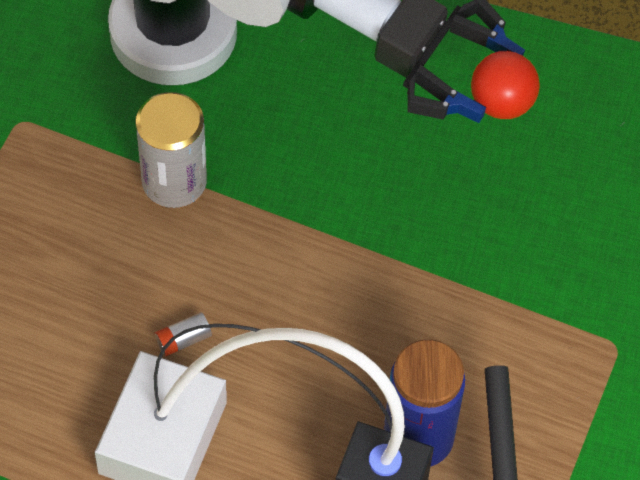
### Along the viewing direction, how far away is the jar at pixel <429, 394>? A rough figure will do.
1.9 m.

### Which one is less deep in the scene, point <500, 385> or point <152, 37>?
Point <500, 385>.

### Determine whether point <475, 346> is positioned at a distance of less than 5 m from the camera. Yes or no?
Yes.

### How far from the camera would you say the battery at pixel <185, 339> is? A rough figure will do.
2.1 m.

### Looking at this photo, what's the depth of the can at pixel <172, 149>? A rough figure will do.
2.1 m.

